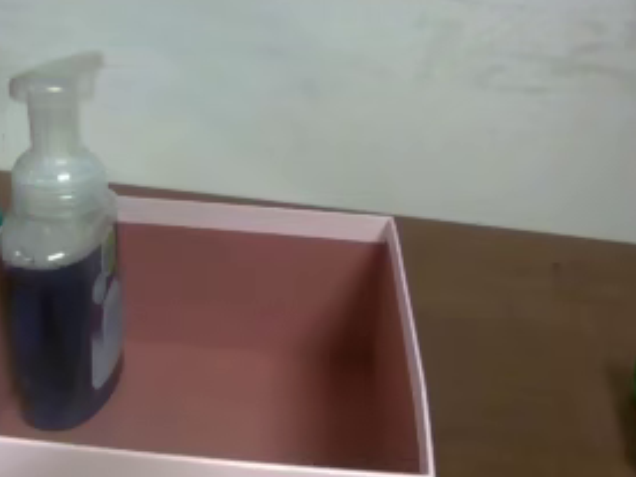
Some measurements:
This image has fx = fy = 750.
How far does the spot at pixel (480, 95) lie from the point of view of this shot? 58.5 cm.
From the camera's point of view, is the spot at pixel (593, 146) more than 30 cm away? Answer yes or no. Yes.
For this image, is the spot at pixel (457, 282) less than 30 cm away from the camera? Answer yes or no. No.
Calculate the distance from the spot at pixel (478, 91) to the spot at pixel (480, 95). 0.4 cm.
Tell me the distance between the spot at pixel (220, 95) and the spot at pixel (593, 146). 29.2 cm.
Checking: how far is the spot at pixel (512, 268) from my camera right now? 56.5 cm.
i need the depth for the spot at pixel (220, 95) 60.9 cm.
